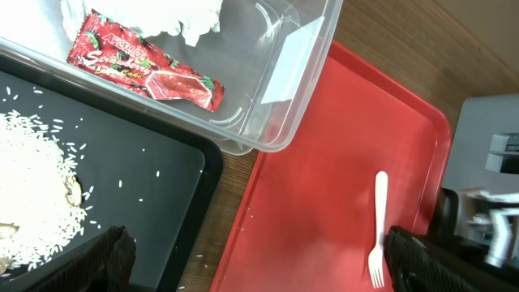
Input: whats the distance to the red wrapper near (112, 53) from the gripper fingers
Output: about 8.9 inches
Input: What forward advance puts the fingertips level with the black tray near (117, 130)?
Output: about 6.2 inches
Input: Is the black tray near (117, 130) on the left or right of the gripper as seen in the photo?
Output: left
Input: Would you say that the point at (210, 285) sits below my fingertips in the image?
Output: yes
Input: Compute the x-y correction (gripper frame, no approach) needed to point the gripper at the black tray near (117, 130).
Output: left 5.2 inches; down 0.9 inches
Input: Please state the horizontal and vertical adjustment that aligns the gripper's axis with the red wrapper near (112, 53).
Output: left 5.2 inches; up 1.8 inches
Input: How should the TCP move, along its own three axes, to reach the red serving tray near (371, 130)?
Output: right 6.1 inches; down 2.7 inches; forward 10.5 inches
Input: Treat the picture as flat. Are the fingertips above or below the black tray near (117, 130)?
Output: below
